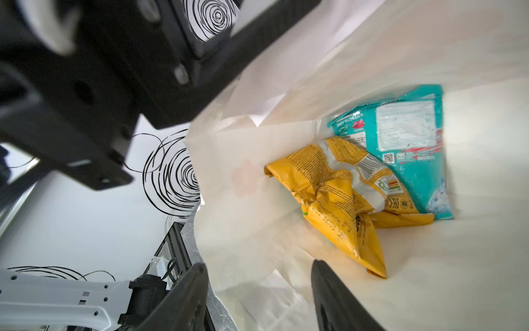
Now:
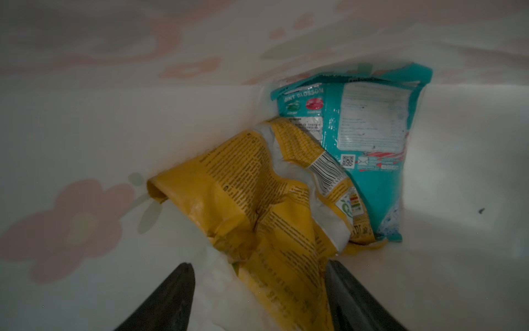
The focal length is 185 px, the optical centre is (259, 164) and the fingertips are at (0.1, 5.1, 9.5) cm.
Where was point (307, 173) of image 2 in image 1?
[353, 166]
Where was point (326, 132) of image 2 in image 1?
[369, 141]
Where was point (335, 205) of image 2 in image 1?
[373, 184]
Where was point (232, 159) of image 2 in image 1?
[301, 157]
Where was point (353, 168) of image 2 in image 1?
[394, 162]
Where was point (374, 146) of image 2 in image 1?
[409, 144]
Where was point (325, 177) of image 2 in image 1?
[368, 169]
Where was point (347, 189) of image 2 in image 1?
[384, 174]
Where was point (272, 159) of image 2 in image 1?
[327, 159]
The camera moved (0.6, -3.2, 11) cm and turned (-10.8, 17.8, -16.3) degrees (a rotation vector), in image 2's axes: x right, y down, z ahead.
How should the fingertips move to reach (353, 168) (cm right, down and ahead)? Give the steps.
In image 1: (394, 162)
Lens distortion: small
Corrected for the turn = (394, 162) rotated by (10.8, -17.8, 16.3) degrees = (322, 155)
Disparity in x = 322 - 353 = -31 px
Pixels from centre = 322 - 259 = 63 px
Depth = (focal length · move right - pixels from centre · move ahead) / disparity = (185 · 0.6 - 63 · 11) / (-31) = (111 - 693) / (-31) = -582 / (-31) = 18.8 cm
Right of the camera = (x - centre x) · depth / focal length = (353 - 259) · 18.8 / 185 = 9.6 cm
Down from the camera = (y - centre y) · depth / focal length = (168 - 164) · 18.8 / 185 = 0.4 cm
From the fingertips = (right, down, depth) - fingertips = (9.6, 0.4, 18.8) - (0.1, 5.1, 9.5) = (9.5, -4.7, 9.3) cm
Between the fingers? no
